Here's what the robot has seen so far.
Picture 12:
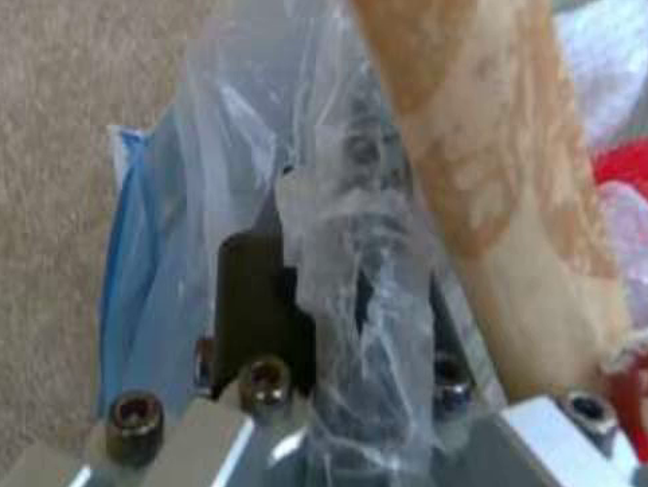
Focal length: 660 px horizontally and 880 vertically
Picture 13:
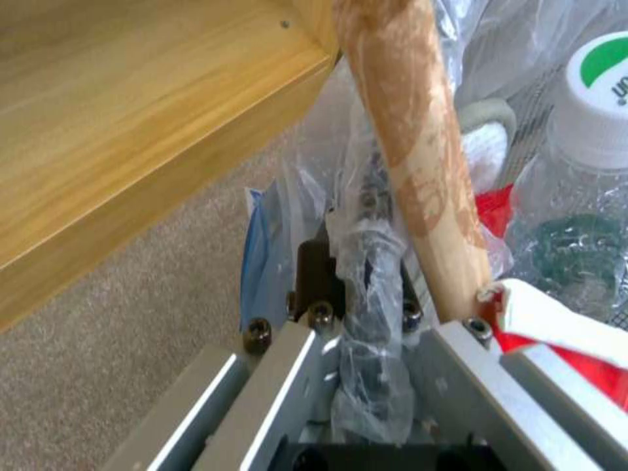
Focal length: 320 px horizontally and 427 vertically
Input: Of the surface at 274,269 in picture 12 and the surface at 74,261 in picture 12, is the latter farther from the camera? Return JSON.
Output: {"answer": true}
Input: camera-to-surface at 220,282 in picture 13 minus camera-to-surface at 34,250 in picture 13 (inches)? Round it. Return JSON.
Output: {"answer_in": 5}
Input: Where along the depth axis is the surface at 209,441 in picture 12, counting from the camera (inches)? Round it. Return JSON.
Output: {"answer_in": 3}
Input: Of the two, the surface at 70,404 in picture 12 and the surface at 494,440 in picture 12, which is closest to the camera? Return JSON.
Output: {"answer": "surface at 494,440 in picture 12"}
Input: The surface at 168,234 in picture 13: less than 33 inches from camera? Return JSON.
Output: {"answer": true}
